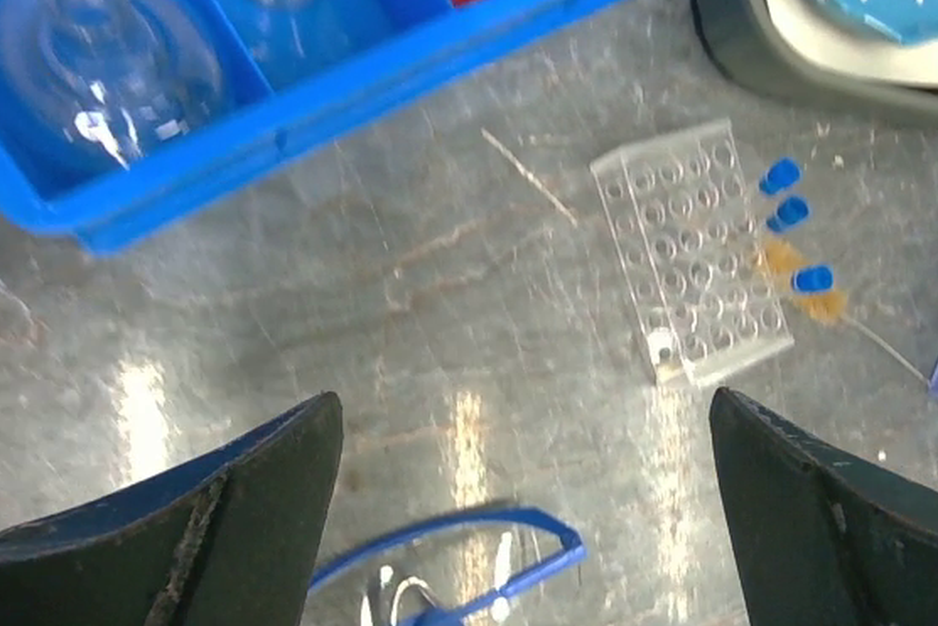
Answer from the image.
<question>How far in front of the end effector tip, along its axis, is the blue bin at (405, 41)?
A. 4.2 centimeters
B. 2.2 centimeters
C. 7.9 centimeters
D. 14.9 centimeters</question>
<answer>D.</answer>
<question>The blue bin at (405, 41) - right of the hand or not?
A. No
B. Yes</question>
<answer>A.</answer>
